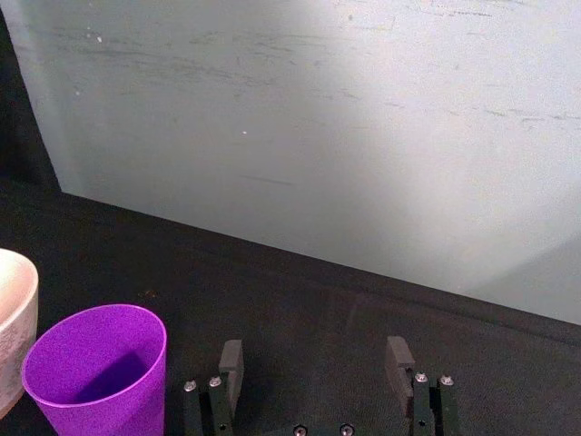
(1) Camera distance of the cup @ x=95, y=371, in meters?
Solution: 0.212 meters
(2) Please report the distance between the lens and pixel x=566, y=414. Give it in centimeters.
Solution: 26.6 centimeters
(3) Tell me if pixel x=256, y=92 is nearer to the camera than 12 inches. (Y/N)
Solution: N
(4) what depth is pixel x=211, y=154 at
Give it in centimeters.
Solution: 75.5 centimeters
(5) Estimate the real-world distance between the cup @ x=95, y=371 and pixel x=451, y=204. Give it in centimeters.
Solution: 60.2 centimeters
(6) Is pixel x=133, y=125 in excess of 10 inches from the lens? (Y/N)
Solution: Y
